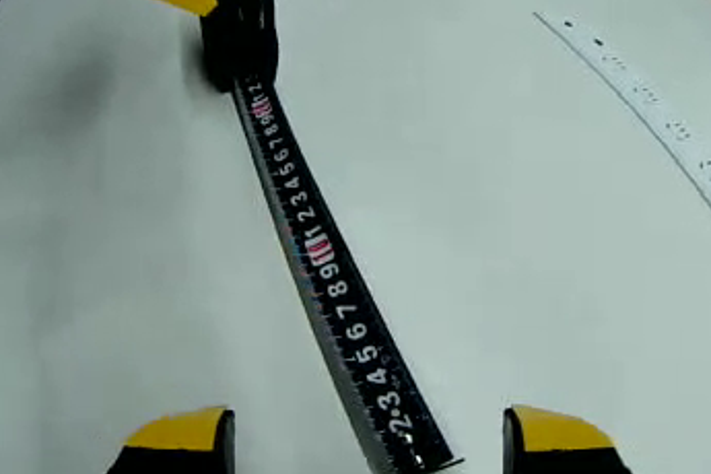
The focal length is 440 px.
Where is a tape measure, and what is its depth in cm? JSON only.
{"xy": [396, 429], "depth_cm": 13.9}
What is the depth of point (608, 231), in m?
0.22
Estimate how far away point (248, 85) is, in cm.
24.4
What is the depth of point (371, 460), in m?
0.14
